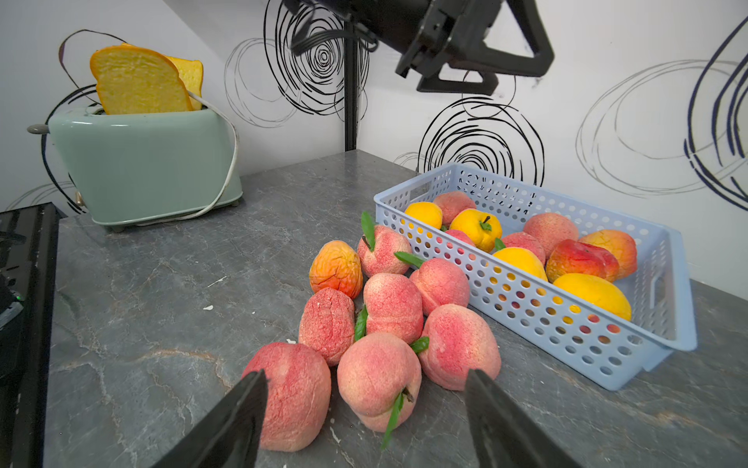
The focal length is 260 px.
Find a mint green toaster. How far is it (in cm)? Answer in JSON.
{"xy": [145, 162], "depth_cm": 40.4}
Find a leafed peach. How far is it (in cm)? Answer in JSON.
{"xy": [376, 376], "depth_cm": 19.4}
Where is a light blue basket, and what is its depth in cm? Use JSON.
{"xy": [663, 324], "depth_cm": 24.5}
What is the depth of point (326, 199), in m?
0.57
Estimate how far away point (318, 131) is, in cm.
82.8
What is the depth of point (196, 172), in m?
0.44
